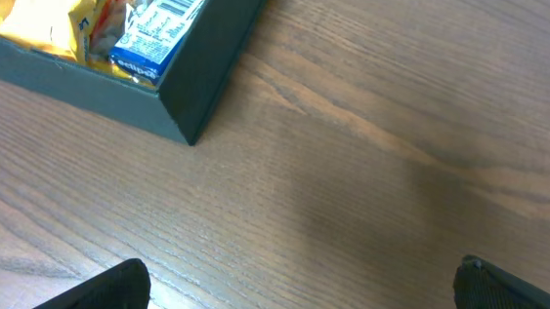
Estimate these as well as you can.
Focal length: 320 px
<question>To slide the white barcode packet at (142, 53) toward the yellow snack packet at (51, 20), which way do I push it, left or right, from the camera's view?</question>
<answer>left</answer>
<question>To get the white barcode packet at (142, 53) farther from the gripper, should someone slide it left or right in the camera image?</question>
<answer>left</answer>
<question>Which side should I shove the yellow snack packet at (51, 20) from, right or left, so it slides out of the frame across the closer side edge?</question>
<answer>right</answer>
